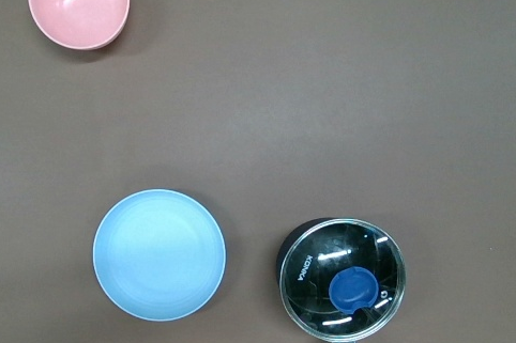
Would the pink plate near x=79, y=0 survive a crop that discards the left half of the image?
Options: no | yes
no

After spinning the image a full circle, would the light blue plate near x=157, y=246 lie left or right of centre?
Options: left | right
left

